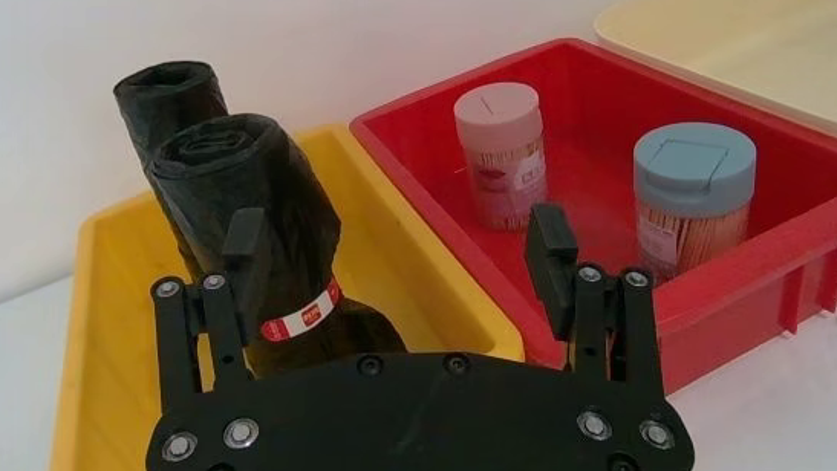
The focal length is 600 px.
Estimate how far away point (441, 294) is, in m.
0.287
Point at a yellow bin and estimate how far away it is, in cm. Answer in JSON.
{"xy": [458, 318], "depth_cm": 27.1}
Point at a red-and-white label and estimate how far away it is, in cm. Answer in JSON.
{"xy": [300, 321], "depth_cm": 23.2}
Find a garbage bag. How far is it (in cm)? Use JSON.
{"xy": [222, 165], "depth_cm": 19.4}
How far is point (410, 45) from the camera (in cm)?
47.7
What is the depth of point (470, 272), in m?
0.269
